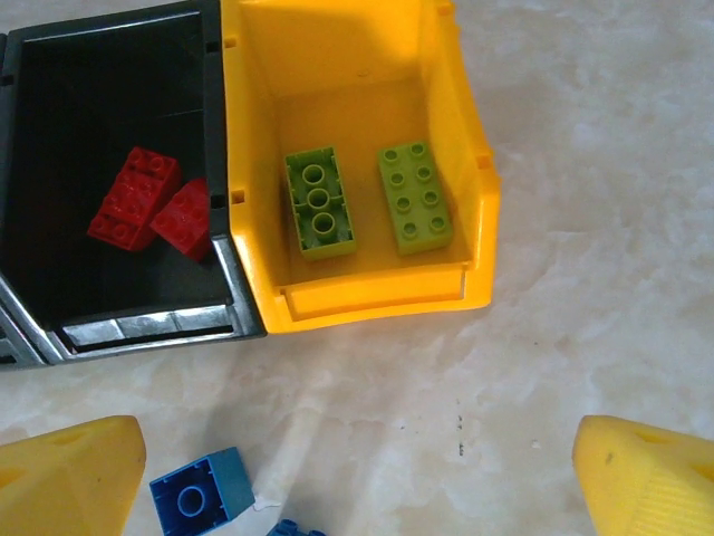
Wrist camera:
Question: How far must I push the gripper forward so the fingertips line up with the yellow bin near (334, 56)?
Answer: 237 mm

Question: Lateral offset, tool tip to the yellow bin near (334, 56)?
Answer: left by 14 mm

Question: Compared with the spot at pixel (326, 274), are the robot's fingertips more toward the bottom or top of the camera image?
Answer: bottom

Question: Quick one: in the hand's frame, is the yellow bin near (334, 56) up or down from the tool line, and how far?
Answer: up by 75 mm

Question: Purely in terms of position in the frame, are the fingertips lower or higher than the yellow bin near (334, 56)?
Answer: lower

